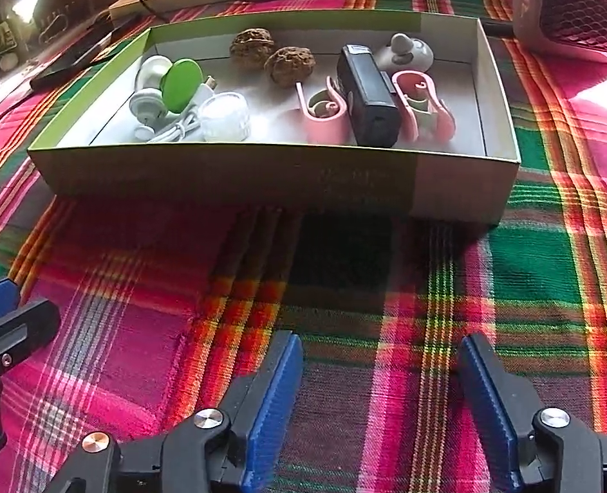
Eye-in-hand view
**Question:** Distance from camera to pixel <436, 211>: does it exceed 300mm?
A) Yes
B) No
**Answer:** B)

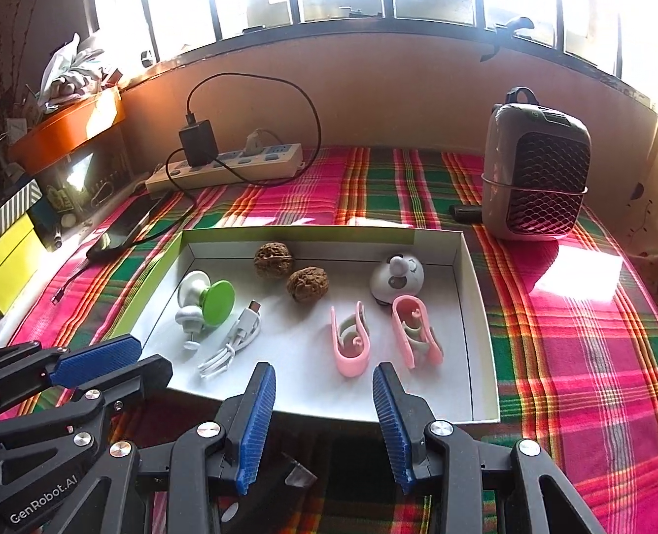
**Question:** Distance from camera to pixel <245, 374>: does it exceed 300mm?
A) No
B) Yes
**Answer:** A)

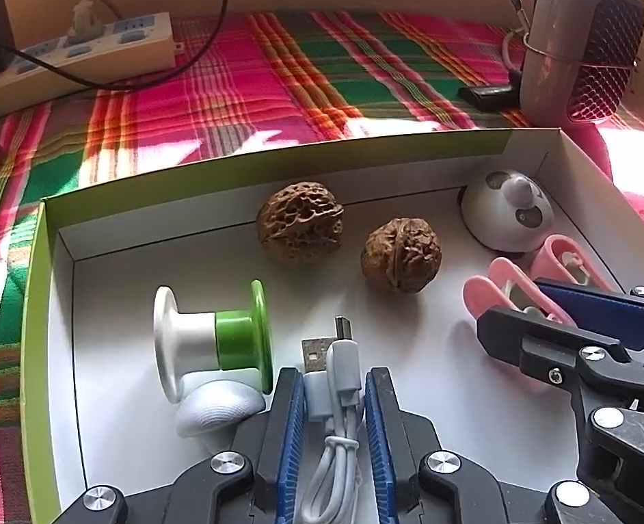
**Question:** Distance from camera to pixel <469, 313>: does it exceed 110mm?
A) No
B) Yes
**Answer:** B)

